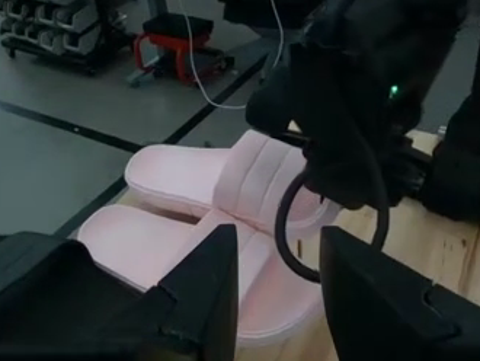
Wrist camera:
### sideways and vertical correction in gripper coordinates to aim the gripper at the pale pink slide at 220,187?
left: 2.8 cm, then down: 12.0 cm

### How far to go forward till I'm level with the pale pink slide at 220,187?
33.8 cm

